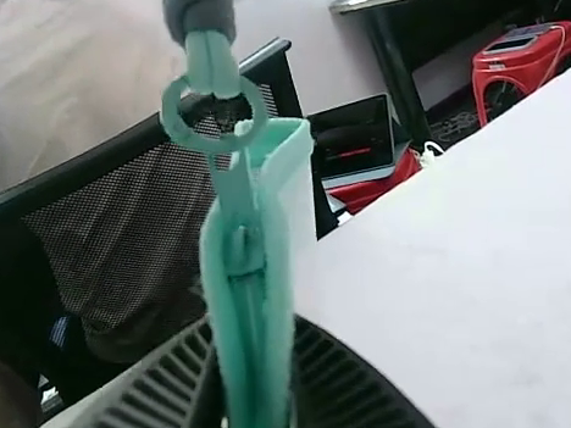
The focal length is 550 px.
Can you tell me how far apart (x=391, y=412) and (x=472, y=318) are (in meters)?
0.27

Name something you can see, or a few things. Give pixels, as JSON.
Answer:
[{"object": "teal ring", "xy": [212, 116]}]

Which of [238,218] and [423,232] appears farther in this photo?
[423,232]

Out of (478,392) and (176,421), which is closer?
(176,421)

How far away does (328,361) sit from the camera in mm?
113

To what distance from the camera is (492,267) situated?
0.38 metres

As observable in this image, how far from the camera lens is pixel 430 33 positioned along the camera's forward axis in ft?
8.18

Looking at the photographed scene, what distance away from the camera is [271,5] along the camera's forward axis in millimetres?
2572

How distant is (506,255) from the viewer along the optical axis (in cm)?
37.7

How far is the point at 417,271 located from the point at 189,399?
0.34 meters

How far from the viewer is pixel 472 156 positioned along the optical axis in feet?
1.67

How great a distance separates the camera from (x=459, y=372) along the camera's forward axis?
31.8 cm

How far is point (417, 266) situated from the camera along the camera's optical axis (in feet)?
1.37

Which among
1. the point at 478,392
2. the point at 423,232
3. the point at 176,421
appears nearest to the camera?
the point at 176,421

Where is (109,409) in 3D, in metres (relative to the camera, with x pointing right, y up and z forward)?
(-0.029, -0.033, 0.092)

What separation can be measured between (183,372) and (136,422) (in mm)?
16

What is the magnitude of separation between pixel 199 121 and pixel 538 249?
0.34 meters

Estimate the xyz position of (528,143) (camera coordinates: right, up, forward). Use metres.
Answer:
(0.209, 0.061, 0.478)
